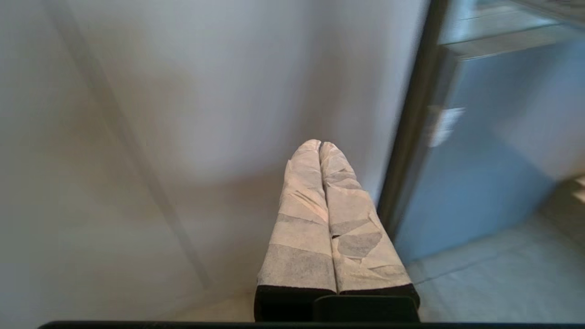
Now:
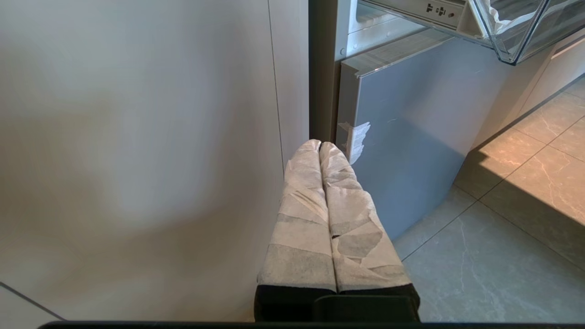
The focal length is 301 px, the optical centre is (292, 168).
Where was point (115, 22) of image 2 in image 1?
out of view
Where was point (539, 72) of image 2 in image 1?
out of view
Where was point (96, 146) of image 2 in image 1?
[192, 91]
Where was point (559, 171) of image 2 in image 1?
out of view
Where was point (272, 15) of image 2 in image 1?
out of view
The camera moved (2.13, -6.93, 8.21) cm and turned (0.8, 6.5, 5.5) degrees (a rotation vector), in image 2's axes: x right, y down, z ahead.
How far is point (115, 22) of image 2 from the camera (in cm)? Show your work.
Match in image 1: out of view, so can't triangulate
Depth by eye ≈ 30.3 cm
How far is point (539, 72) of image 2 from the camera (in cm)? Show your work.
Match in image 1: out of view, so can't triangulate
Depth by eye ≈ 126.4 cm
